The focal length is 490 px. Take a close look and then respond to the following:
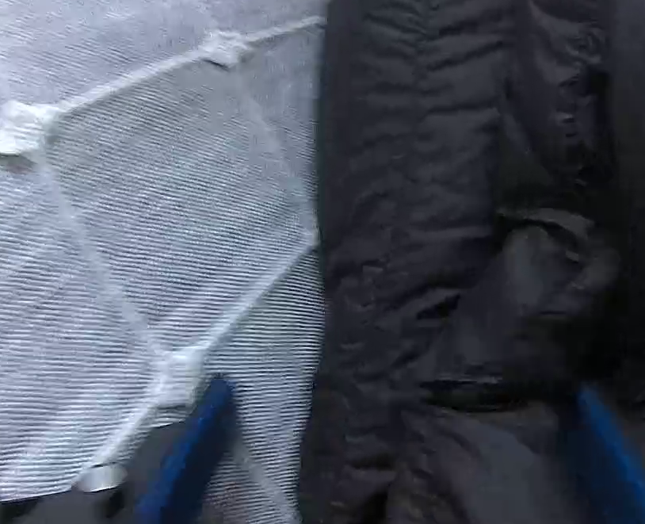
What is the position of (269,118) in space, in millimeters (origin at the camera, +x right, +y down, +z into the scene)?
(-20, -52, 174)

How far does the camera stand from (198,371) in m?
0.140

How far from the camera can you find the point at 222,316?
150 millimetres

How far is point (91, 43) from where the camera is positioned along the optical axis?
12.9cm

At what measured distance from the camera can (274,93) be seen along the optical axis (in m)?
0.176

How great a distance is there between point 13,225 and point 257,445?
0.097 metres

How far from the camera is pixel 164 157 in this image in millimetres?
144

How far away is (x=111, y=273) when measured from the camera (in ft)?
0.416

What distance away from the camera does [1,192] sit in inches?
4.20

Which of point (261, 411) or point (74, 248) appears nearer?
point (74, 248)

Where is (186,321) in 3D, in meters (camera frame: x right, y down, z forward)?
(-0.041, 0.018, 0.141)

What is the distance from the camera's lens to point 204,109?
0.156 metres

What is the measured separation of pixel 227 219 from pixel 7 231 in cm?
7.2

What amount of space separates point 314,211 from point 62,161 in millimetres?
92

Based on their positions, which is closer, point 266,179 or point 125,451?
point 125,451

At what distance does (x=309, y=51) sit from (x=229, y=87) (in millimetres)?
48
